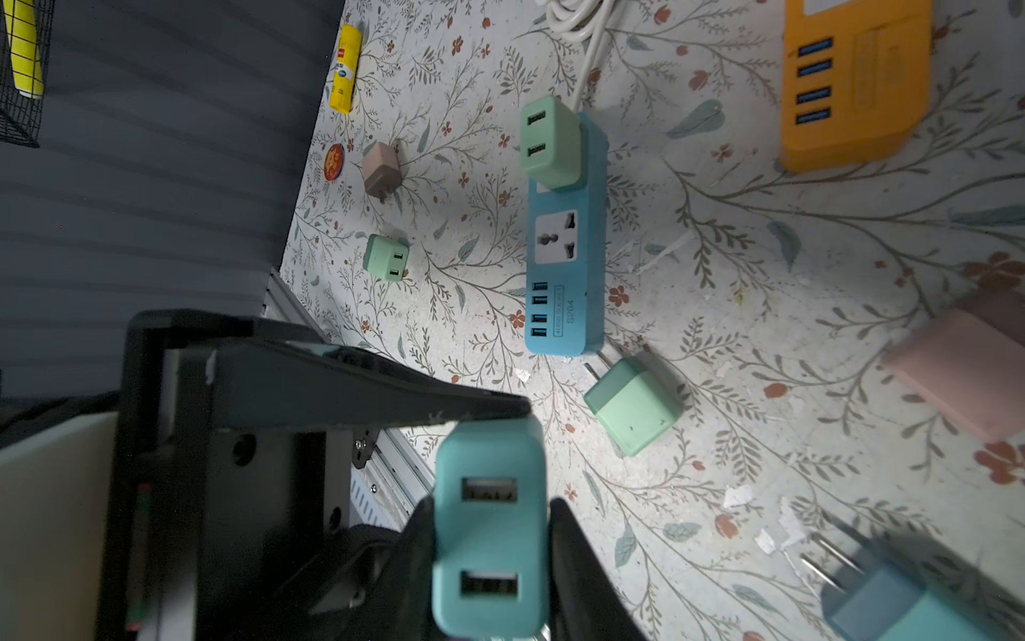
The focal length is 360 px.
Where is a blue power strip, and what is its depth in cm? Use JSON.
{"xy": [567, 215], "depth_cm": 25.1}
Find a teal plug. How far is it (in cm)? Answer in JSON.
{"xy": [489, 581], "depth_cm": 7.8}
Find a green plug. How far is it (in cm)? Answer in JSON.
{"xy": [553, 139], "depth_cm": 20.8}
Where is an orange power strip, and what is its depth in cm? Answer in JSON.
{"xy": [856, 68], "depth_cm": 16.3}
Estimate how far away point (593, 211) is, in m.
0.247
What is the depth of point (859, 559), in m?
0.175
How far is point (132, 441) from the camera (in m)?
0.087
